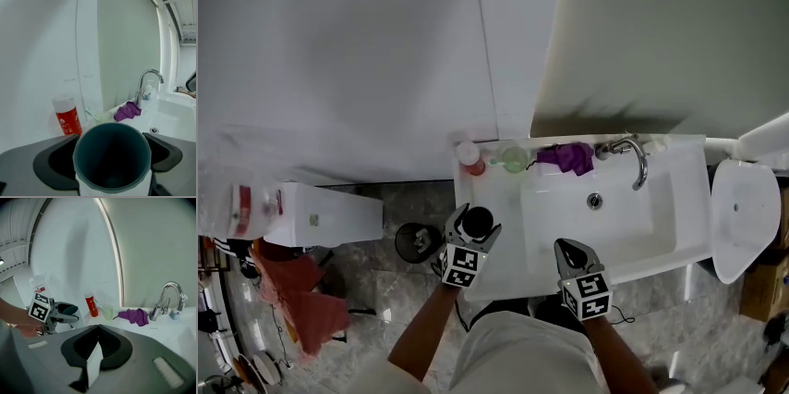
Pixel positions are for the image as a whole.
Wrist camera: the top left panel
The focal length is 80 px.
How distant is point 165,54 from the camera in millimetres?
988

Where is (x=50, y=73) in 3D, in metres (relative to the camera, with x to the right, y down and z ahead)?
(-0.159, -0.079, 0.230)

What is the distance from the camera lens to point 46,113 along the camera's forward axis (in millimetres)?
251

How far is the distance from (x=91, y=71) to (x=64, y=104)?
17.7cm

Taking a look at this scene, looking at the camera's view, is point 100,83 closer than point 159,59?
Yes

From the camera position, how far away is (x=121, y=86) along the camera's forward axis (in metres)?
0.627

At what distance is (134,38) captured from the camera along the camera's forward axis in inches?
22.87

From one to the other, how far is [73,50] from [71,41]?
0.118ft

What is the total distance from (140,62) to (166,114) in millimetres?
617

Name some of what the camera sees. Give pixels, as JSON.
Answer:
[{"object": "dark teal cup", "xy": [112, 156]}]

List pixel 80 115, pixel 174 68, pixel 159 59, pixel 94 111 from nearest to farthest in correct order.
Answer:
pixel 80 115, pixel 94 111, pixel 159 59, pixel 174 68

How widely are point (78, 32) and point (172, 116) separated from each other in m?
0.864

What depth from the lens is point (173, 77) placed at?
1.582 m

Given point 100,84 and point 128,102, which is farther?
point 128,102

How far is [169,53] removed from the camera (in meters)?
0.925

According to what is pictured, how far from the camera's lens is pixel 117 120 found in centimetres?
34.7

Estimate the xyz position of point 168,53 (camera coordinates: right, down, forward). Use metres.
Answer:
(1.338, -0.905, 0.936)

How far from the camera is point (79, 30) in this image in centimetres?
22.9
